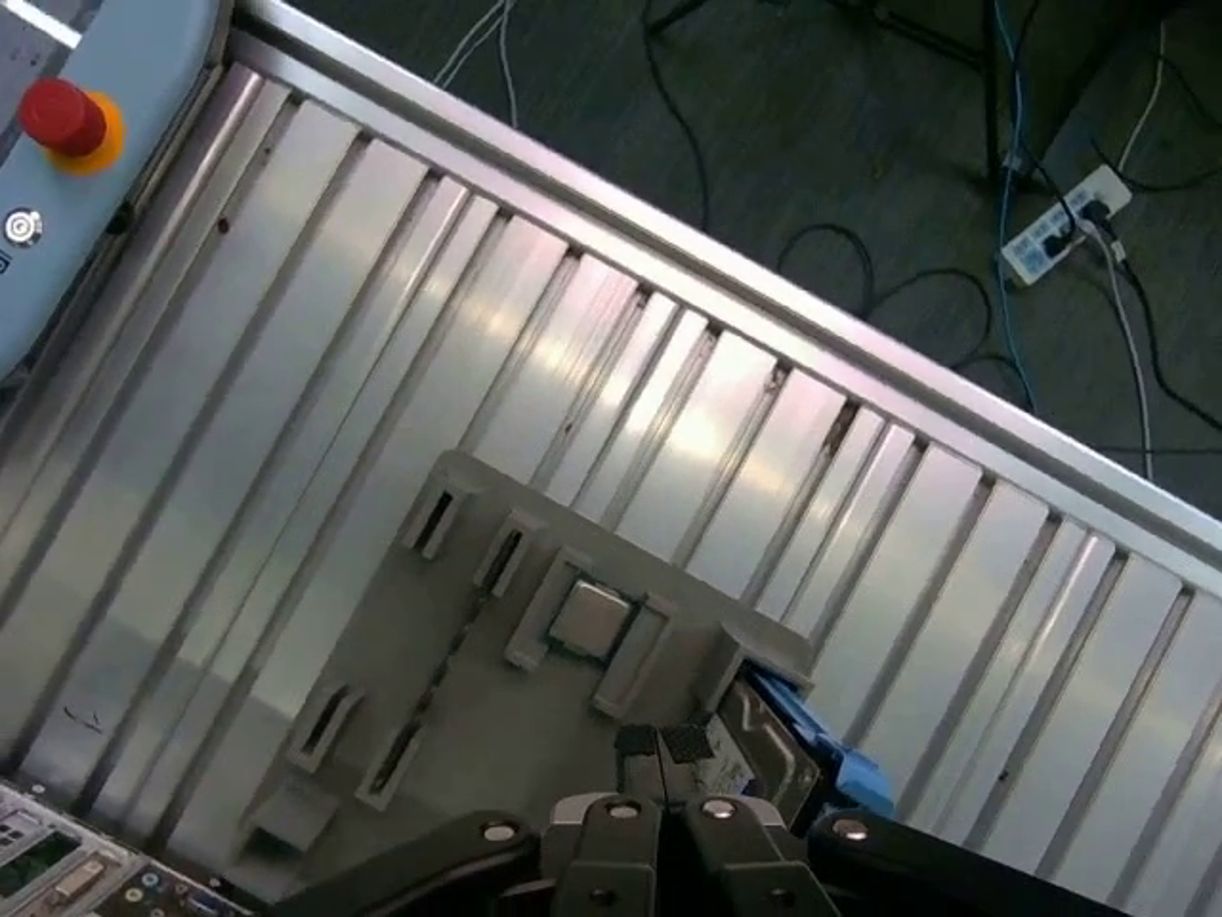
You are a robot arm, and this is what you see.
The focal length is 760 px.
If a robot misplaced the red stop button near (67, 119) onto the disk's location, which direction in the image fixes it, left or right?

Left.

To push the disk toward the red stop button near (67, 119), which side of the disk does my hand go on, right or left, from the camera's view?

Right.

